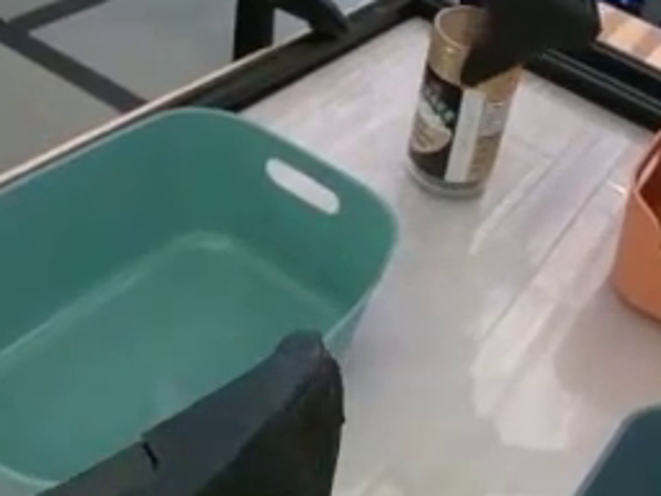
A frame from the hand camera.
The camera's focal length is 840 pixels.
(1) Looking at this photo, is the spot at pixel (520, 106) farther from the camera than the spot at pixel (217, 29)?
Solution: nope
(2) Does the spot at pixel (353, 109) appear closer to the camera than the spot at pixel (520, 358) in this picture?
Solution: nope
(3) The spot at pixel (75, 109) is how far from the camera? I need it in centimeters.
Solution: 198
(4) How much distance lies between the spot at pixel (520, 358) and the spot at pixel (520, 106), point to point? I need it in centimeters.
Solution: 26
